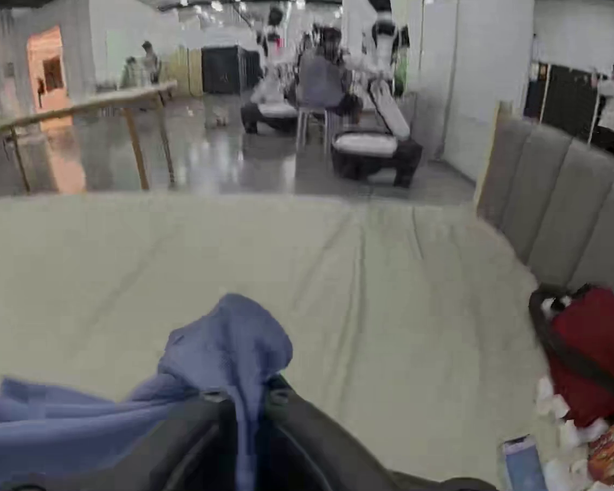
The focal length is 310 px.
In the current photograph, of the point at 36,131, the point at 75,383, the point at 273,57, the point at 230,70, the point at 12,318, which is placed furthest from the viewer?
the point at 230,70

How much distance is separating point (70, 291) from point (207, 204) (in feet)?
1.551

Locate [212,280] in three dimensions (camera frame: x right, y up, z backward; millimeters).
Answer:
(-185, -69, -582)

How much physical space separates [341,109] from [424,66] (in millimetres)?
1367

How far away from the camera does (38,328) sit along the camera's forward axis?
401mm

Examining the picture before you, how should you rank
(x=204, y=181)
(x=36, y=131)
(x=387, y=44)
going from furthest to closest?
(x=36, y=131) > (x=204, y=181) > (x=387, y=44)

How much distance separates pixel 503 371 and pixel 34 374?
77.1 centimetres

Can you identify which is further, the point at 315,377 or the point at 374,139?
the point at 374,139

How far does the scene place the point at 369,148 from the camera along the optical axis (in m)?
2.200

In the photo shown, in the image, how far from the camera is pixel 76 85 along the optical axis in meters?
4.779

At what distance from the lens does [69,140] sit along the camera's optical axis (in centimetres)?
388.7

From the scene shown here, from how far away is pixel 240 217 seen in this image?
0.813 metres

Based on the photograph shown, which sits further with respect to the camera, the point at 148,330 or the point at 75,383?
the point at 148,330

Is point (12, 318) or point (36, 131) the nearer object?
point (12, 318)

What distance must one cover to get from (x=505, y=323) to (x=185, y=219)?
0.805 metres

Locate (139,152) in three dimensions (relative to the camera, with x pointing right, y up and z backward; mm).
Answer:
(-977, 565, -1578)

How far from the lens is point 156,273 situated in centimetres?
57.8

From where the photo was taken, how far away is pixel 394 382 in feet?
1.381

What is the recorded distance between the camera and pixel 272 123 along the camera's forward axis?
337.6cm

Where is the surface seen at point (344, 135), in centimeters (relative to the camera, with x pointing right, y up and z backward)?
(31.8, 86.4, -233.6)

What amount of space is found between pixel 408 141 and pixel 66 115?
2.388 meters

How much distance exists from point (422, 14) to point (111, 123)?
5.454m

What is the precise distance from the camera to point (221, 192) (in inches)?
81.89
